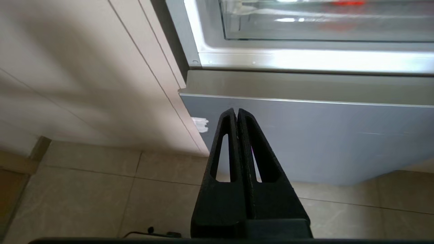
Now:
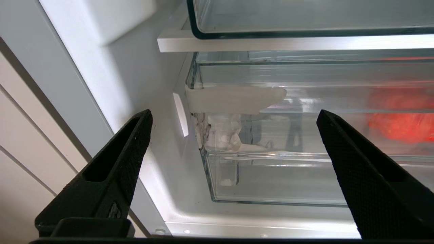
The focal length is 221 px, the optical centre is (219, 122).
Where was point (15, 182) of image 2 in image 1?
[108, 39]
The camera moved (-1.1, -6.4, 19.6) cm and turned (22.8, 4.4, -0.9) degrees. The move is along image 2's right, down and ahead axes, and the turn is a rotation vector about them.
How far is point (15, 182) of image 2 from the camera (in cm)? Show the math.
Match in image 1: (108, 39)
Lens distortion: small
Without the rotation = (108, 39) rotated by (-22.8, -4.4, 0.9) degrees = (95, 127)
Disparity in x = 95 - 15 = 80 px
Pixels from centre = 95 - 219 = -124 px
Depth = (focal length * move right - pixels from centre * move ahead) / disparity = (221 * (-1.1) - (-124) * 19.6) / 80 = (-243.1 - (-2430.4)) / 80 = 2187.3 / 80 = 27.3 cm
